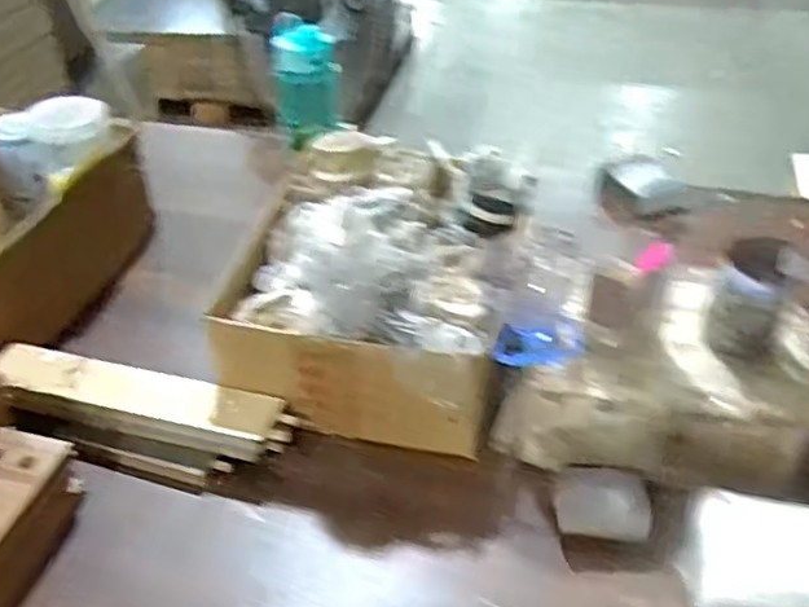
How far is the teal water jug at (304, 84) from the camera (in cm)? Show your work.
Edge pixels: (289, 21), (302, 148)
Real size ≈ 15.5 cm
Size in the image = sqrt((302 - 289)^2 + (148 - 21)^2) = 128 px
Focal length ≈ 810 px
Distance = focal length * real size / size in the image = 810 * 15.5 / 128 = 98.1 cm
